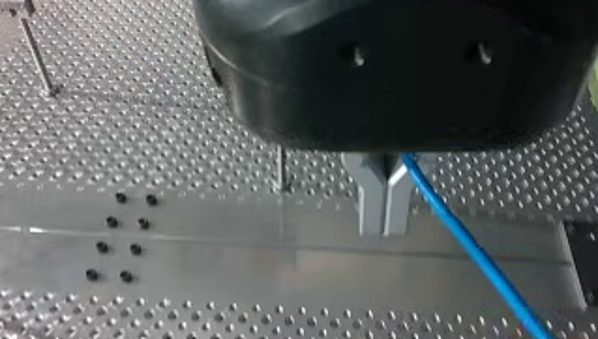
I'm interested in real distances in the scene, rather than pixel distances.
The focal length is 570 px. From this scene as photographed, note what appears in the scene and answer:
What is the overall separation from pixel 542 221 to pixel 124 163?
44.0 cm

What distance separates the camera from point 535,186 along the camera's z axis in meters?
0.601

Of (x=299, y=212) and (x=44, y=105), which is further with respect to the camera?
(x=44, y=105)

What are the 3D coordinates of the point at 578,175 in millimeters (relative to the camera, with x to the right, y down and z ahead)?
(308, 6, 612)

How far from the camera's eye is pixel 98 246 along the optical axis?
0.545 m

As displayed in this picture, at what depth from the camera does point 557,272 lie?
1.734 ft

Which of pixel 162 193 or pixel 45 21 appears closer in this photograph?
pixel 162 193

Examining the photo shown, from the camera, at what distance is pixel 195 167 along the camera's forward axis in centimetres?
61.6

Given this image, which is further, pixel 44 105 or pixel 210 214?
pixel 44 105

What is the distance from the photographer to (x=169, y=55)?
2.445 ft

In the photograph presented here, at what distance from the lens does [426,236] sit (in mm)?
556

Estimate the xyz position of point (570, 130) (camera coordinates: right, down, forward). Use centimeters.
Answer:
(32.3, -4.7, 66.0)

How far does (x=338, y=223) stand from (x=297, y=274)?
71mm

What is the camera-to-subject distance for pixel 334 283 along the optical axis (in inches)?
20.51

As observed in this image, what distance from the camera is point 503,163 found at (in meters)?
0.623

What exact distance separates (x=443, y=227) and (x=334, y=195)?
116mm

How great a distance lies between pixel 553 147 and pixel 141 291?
0.471 metres
